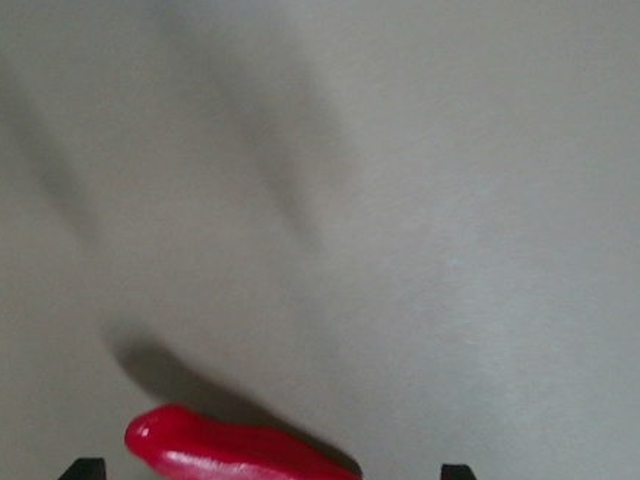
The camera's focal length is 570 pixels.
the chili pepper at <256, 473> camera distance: 23.9cm
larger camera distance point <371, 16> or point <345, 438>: point <345, 438>
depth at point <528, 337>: 26.8cm
